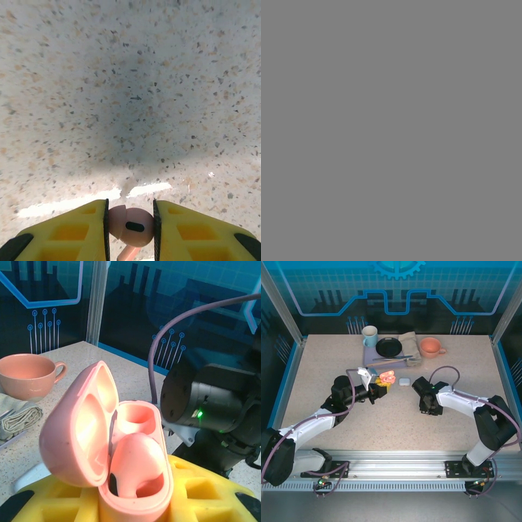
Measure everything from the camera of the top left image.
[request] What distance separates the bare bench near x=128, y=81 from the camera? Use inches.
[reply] About 4.3 in from the camera.
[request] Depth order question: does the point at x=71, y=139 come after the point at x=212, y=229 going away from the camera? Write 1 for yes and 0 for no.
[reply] 1
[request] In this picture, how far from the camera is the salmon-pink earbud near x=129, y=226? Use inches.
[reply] Looks like 3.3 in.
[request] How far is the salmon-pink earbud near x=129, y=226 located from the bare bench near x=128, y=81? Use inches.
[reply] About 2.7 in apart.
